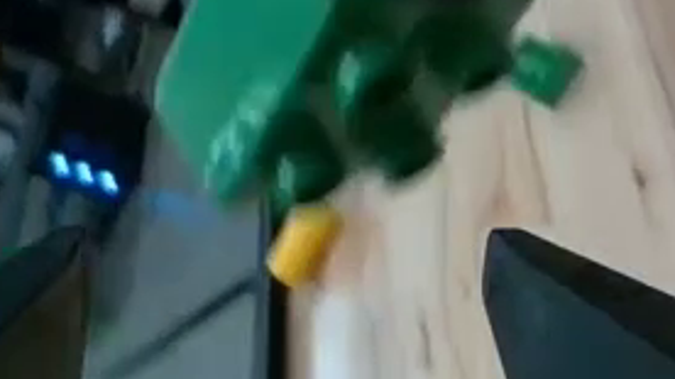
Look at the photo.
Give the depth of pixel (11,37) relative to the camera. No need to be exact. 423 cm
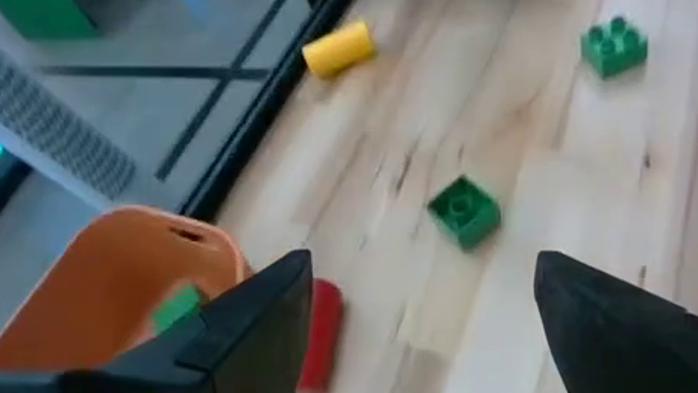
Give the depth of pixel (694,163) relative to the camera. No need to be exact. 27 cm
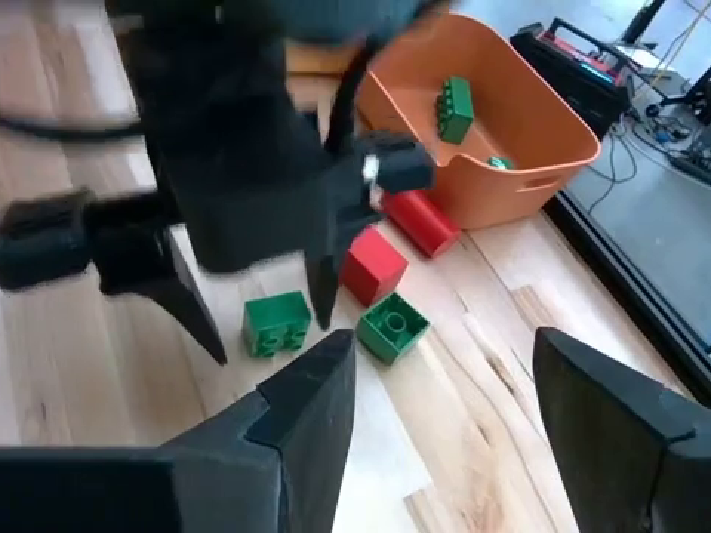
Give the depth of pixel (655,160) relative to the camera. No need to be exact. 243 cm
